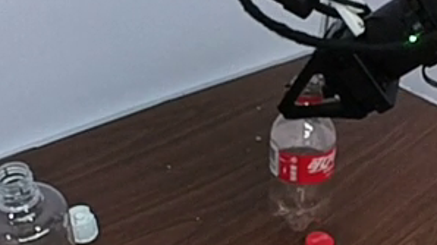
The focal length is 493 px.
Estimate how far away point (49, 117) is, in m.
0.639
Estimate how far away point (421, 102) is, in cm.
82.4
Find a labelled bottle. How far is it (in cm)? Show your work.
Position in the image: (304, 165)
Opposite edges: (271, 171), (332, 174)
Apparent span = √((332 - 271)² + (174 - 171)²) = 61 px
Actual span ≈ 5.7 cm
Distance = focal length · actual span / apparent span = 493 · 5.7 / 61 = 46.1 cm
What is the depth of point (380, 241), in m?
0.522
